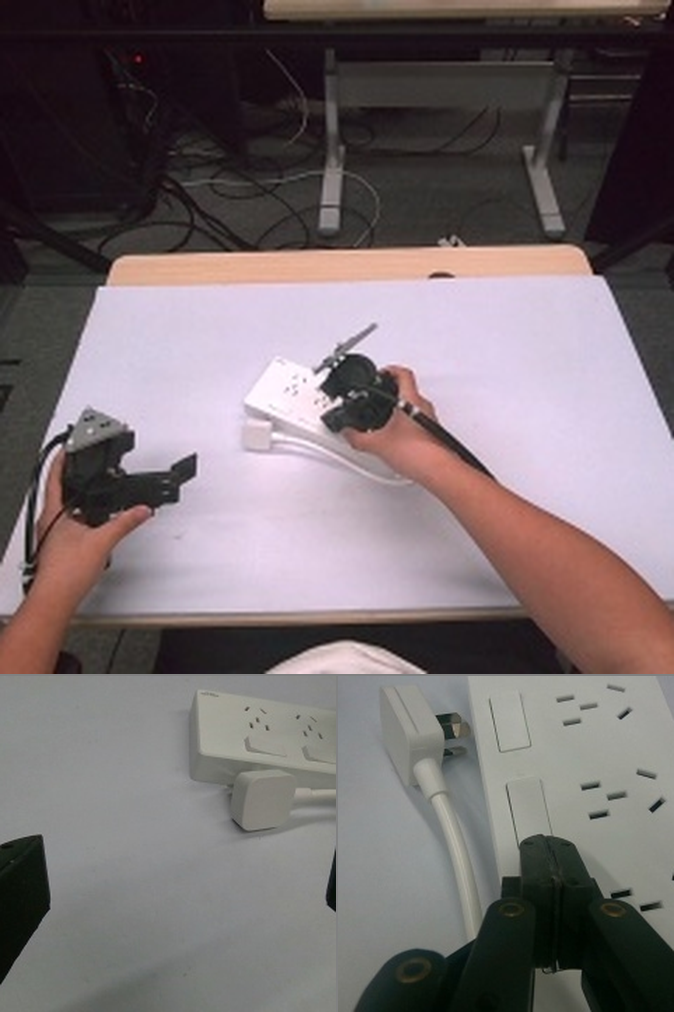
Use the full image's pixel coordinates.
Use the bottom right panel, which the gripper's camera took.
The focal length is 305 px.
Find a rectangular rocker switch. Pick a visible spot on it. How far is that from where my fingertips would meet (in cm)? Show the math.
Where the fingertips would meet: at (541, 867), depth: about 11.2 cm
Rectangular rocker switch: at (527, 808), depth: about 11.9 cm
Forward = object depth - fingertip depth = 11.9 - 11.2 = 0.7 cm
Right of the fingertips: about -0.5 cm
Down from the fingertips: about -2.2 cm
Straight-line distance = sqrt(forward^2 + right^2 + down^2) = sqrt(0.7^2 + (-0.5)^2 + (-2.2)^2) = 2.4 cm
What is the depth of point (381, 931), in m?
0.134
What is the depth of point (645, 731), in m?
0.127
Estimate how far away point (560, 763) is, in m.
0.125
